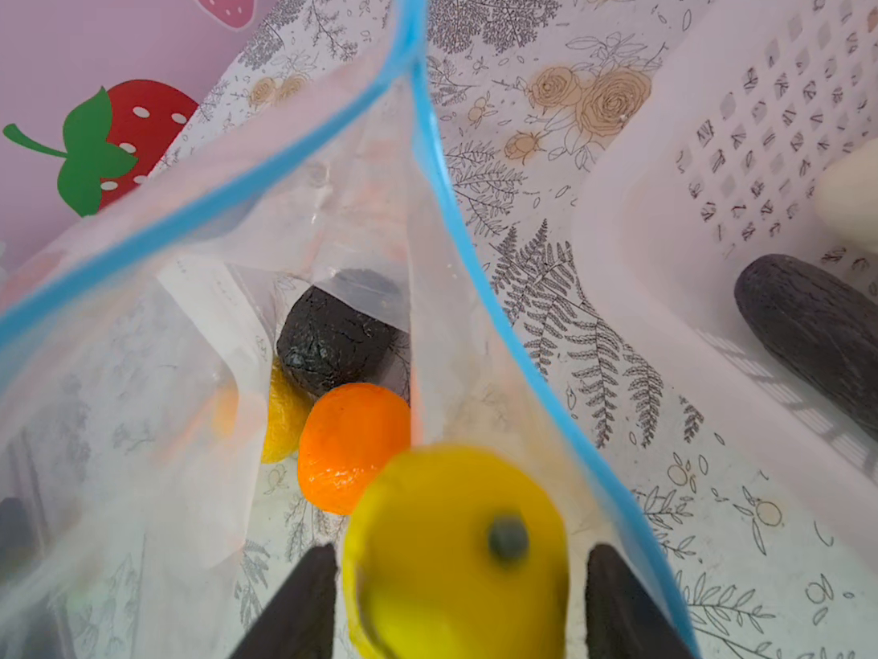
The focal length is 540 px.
[request] In a depth image where larger numbers mean farther from the camera, which would have the smaller value, the orange fruit at (358, 419) or the yellow toy fruit at (455, 566)? Answer in JSON.
[reply] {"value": "the yellow toy fruit"}
[request] Moving sideways, through which edge could the white basket at (835, 51) leave the frame after the shorter trip: right or left? Answer in JSON.
[reply] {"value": "right"}
[request] Rebuilding this photo as paper cutout layers, should the yellow toy fruit at (455, 566) be placed behind the orange fruit at (358, 419)? Answer in JSON.
[reply] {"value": "no"}
